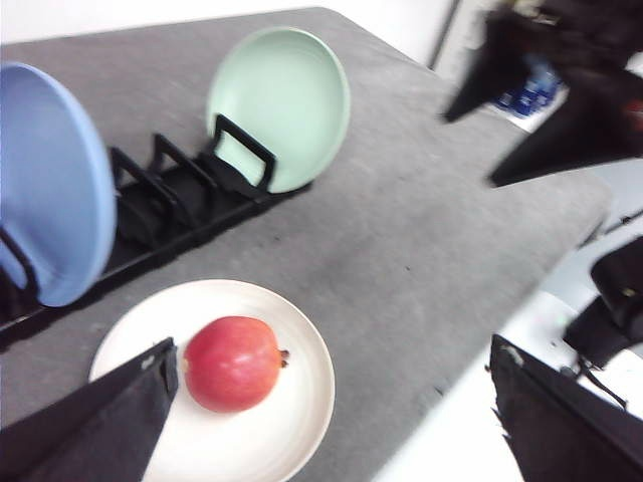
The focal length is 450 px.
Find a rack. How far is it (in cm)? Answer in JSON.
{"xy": [175, 208], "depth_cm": 46.0}
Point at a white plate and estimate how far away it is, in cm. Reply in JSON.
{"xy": [259, 444], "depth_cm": 38.7}
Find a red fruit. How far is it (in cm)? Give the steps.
Location: (233, 358)
Opposite edges: (199, 331), (264, 395)
Span in the image = sqrt((264 - 199)^2 + (395 - 331)^2) = 91 px
Real span ≈ 7.5 cm
Distance = focal length * real span / span in the image = 450 * 7.5 / 91 = 37.1 cm
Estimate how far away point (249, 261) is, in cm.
52.5
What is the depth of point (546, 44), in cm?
26.2
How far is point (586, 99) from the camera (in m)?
0.238
